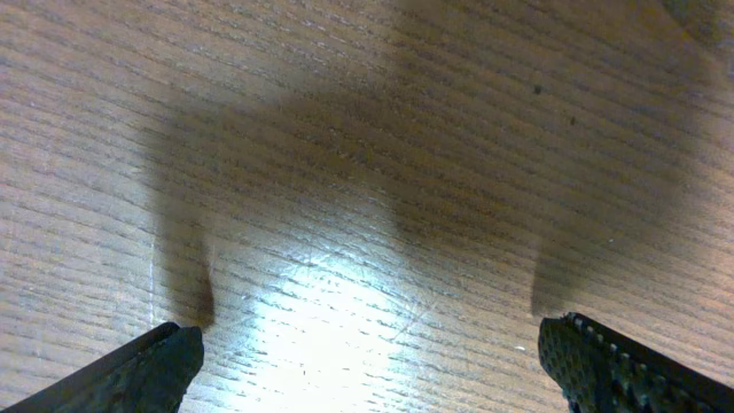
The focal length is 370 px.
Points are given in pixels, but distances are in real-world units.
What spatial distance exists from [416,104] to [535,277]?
57 mm

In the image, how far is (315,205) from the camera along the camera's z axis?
0.09 m

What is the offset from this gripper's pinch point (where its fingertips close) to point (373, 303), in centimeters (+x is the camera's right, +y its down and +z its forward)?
(0.2, -0.7, 0.7)

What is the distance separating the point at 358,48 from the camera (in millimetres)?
83

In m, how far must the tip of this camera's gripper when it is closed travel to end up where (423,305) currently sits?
0.02

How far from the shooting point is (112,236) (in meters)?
0.09

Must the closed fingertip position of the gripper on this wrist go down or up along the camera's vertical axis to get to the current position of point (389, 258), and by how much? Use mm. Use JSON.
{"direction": "up", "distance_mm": 20}

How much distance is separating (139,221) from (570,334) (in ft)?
0.35

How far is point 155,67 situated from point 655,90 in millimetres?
117

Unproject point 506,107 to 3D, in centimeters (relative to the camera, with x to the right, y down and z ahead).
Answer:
(3.3, -2.4, 8.8)

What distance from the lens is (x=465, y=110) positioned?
8.8cm

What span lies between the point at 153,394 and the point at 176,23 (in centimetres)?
8.0

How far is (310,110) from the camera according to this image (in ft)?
0.28

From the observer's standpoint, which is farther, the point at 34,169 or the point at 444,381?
the point at 444,381

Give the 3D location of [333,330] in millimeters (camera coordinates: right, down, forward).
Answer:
(-10, 34, 104)

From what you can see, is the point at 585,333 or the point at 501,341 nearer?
the point at 585,333

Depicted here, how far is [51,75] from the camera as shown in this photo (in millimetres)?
81

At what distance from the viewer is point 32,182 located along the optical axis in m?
0.09

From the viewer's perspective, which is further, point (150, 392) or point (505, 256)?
point (505, 256)

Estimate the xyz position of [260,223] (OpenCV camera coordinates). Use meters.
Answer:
(-0.027, 0.004, 0.094)

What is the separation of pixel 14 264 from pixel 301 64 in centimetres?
8.9

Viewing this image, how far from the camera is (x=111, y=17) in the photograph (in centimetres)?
7.9

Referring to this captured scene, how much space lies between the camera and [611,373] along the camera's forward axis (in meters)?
0.07

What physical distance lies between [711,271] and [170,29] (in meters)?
0.15

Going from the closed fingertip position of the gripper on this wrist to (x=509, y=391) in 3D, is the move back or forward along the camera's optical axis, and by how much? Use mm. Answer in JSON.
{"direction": "forward", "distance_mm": 18}
